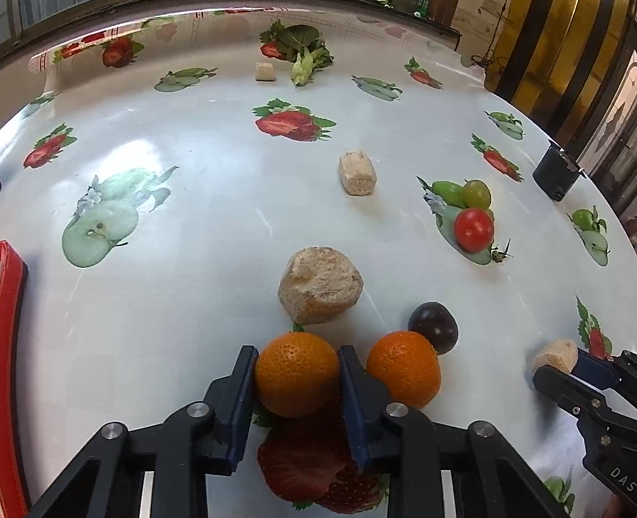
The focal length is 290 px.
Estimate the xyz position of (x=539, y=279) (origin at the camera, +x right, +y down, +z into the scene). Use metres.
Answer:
(0.190, 0.014, 0.199)

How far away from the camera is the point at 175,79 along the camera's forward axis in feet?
0.997

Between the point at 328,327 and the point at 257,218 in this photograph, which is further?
the point at 257,218

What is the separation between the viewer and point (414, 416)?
73mm

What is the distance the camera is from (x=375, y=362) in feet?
0.374

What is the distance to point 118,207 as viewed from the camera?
6.48 inches

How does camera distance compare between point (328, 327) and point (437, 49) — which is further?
point (437, 49)

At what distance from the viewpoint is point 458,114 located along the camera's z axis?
37.7cm

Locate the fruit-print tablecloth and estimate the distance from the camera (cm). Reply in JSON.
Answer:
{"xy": [197, 232], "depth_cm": 16.3}

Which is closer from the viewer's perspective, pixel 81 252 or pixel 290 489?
pixel 290 489

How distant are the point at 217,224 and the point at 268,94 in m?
0.206

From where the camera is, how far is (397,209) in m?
0.205

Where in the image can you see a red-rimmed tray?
(6,347)

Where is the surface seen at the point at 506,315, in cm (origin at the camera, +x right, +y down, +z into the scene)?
(13.0, 3.6, 17.0)

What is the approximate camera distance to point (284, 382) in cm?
9.7

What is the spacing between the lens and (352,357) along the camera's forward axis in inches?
4.22

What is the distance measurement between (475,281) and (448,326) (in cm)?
7.2

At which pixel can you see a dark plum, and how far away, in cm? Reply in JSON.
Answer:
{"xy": [433, 326], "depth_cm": 12.7}

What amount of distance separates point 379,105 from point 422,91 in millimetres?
155

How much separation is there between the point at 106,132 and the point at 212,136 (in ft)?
0.397
